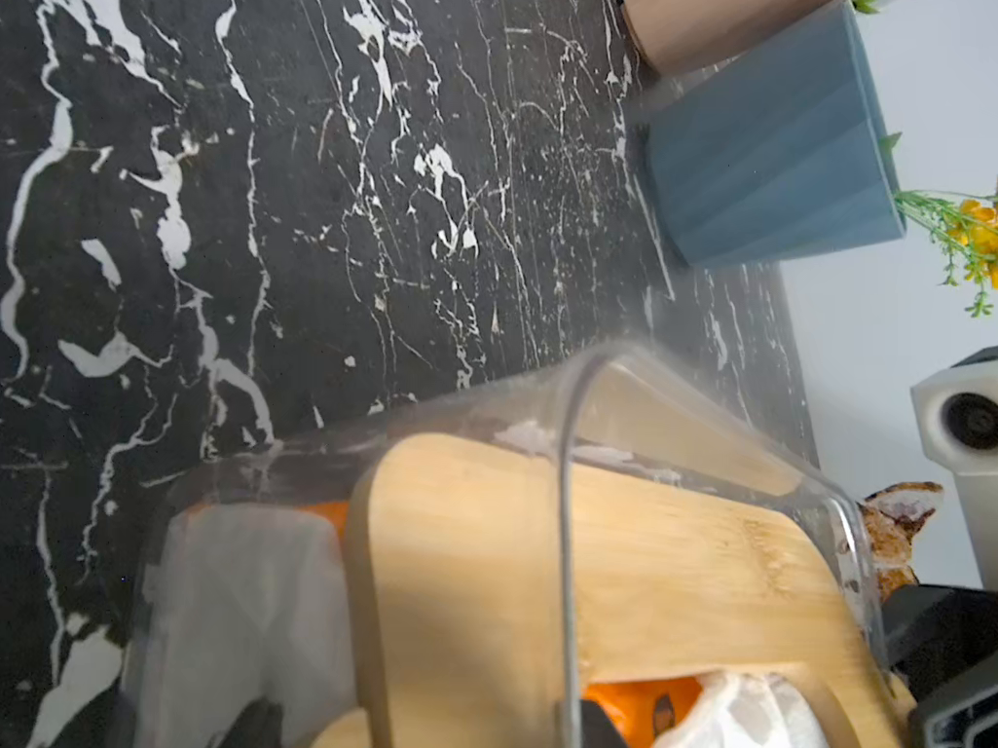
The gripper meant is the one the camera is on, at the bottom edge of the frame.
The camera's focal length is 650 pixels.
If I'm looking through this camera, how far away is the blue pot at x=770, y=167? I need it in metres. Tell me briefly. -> Somewhere near 0.369 m.
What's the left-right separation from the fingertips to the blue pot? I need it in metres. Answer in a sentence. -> It's 0.193 m to the right.
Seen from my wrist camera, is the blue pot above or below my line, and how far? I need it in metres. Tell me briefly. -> Should be 0.016 m up.
